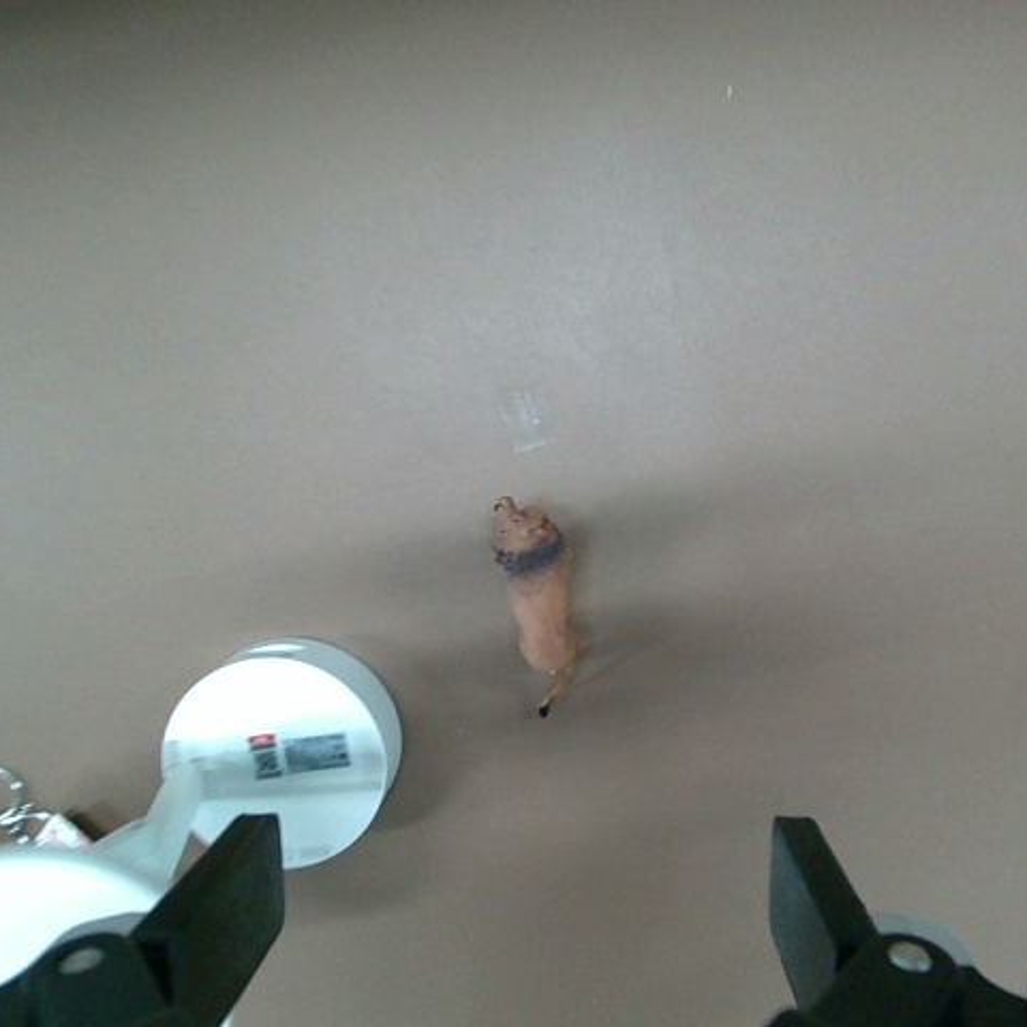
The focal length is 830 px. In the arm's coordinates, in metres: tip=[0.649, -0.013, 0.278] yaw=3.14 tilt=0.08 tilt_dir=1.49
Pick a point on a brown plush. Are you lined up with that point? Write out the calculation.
Brown plush: pixel (535, 555)
Going straight down, the gripper lands at: (563, 571)
Offset right in the image ~ -0.012 m
Offset up in the image ~ 0.012 m
Image right, in the arm's axes = (cos(yaw), sin(yaw)) = (cos(3.14), sin(3.14)) = (-1.000, 0.002)
Image up, in the arm's axes = (-sin(yaw), cos(yaw)) = (-0.002, -1.000)
Move = offset right * image right + offset up * image up = -0.012 * (-1.000, 0.002) + 0.012 * (-0.002, -1.000) = (0.012, -0.012) m
New position = tip + move = (0.649, -0.013) + (0.012, -0.012) = (0.661, -0.025) m
Length of the move = sqrt(0.012**2 + (-0.012)**2) = 0.017 m
Lined up (within 0.02 m)? 0.017 < 0.02, so yes
